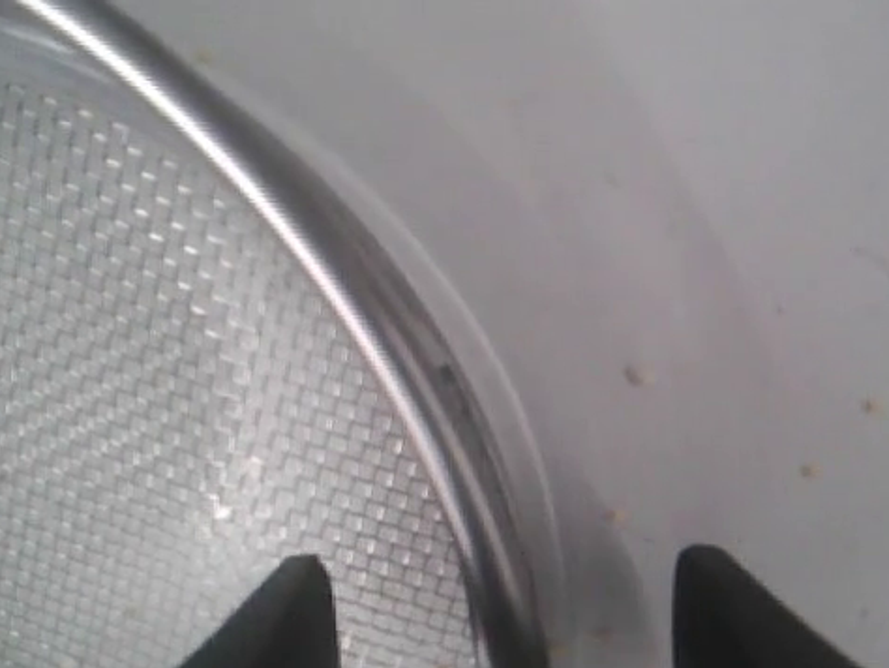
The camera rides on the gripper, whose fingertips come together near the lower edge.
From the hand camera's perspective, the sieve is offset from the gripper centerline by 2.8 cm up.
In this image, the sieve sits on the gripper's left.
The distance between the lens and the sieve is 14.0 cm.
